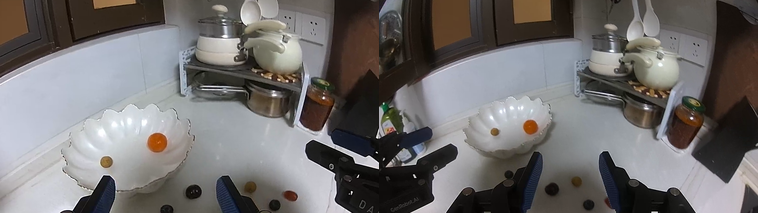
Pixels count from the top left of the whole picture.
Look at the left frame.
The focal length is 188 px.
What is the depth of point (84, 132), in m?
0.437
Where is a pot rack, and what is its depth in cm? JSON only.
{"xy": [244, 70], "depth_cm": 50.3}
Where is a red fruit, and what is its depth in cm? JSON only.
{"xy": [290, 195], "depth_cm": 28.3}
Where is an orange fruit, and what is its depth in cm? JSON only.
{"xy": [157, 142], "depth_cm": 41.4}
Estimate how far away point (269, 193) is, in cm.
30.8
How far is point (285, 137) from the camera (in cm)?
43.6
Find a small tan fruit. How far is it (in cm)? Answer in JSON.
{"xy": [106, 162], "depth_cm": 38.8}
